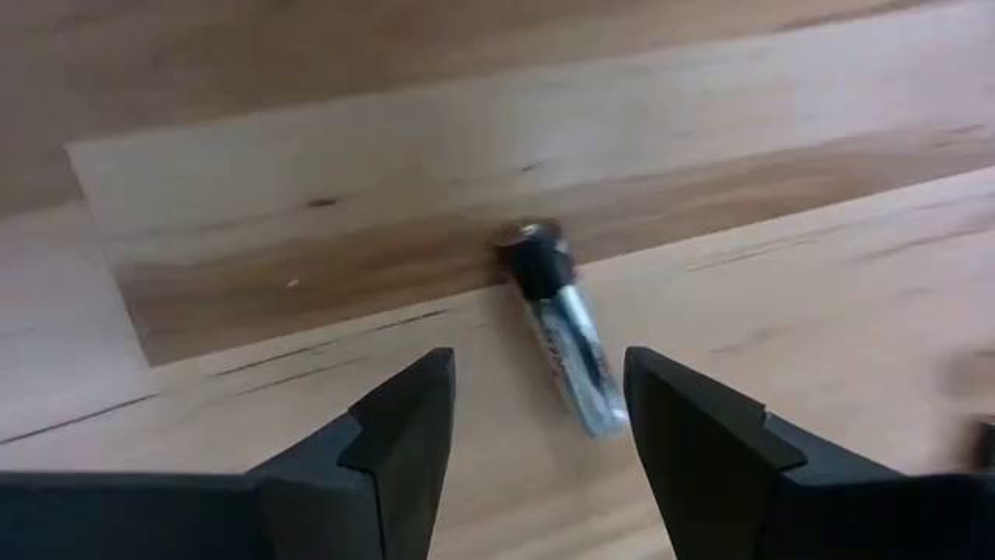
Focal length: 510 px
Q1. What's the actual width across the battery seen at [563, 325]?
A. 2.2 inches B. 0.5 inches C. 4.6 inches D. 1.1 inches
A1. B

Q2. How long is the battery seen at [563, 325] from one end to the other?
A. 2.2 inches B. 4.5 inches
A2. A

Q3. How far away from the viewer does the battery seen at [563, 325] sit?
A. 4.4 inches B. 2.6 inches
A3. A

